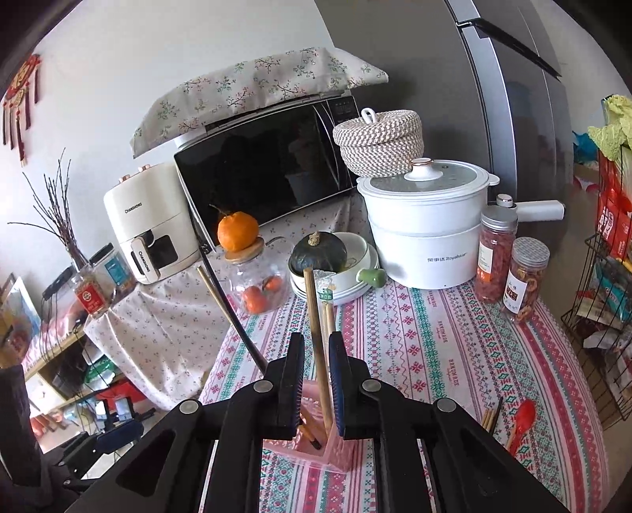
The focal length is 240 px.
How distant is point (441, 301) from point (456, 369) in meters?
0.13

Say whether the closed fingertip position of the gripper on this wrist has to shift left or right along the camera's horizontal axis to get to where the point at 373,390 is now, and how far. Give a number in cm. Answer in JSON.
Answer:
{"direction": "right", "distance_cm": 1.8}

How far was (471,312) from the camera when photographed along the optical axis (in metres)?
0.33

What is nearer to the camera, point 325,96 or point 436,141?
point 325,96

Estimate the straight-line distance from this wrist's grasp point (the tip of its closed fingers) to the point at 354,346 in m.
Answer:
0.24

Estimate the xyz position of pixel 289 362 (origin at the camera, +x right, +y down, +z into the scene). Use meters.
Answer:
(-0.011, 0.034, 0.093)

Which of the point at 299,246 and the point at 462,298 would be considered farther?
the point at 299,246

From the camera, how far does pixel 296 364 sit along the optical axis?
0.304ft

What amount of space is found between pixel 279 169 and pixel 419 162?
31.4 centimetres

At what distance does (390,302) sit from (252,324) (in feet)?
0.86

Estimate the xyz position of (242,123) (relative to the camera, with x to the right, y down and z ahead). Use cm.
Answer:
(-16.0, -32.9, 42.7)

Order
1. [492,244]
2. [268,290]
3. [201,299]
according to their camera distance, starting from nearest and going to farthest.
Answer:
[492,244] → [268,290] → [201,299]

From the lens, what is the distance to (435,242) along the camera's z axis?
0.32 metres

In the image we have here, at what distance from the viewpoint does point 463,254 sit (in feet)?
1.07

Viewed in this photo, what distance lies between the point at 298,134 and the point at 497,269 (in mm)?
485

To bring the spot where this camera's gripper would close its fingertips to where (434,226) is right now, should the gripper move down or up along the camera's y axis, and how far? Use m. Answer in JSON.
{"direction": "up", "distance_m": 0.108}

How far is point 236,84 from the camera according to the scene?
14.33 inches

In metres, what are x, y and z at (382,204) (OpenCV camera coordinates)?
(0.095, -0.108, 0.338)

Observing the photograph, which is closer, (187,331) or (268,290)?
(268,290)

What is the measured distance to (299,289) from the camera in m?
0.44

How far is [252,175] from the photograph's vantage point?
495 millimetres

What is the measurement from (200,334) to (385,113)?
0.74 m

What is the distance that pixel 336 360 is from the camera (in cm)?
9.6

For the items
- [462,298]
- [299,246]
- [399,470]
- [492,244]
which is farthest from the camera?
[299,246]

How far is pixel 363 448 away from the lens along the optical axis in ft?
0.74

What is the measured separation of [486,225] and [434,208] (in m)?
0.08

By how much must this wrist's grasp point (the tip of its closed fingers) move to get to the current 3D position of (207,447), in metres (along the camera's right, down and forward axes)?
(-0.037, 0.019, -0.070)
